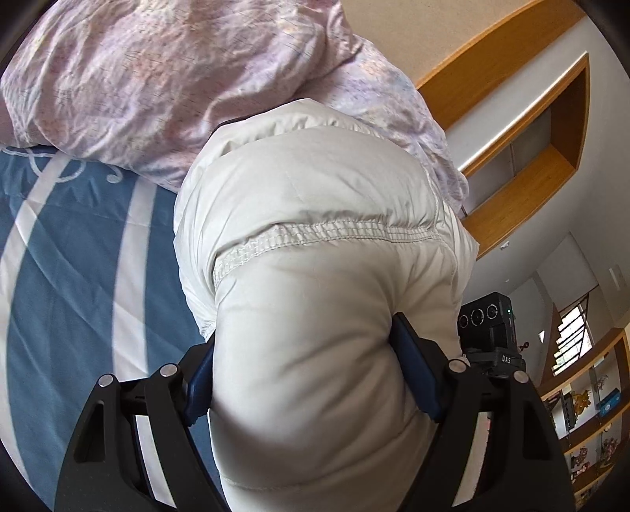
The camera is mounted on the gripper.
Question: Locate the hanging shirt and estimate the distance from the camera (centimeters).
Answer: The camera can't see the hanging shirt from here.

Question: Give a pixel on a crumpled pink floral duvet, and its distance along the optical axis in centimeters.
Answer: x=157, y=79, 14 cm

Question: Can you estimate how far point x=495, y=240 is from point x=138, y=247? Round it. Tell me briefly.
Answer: The real-world distance between point x=138, y=247 and point x=495, y=240 is approximately 169 cm.

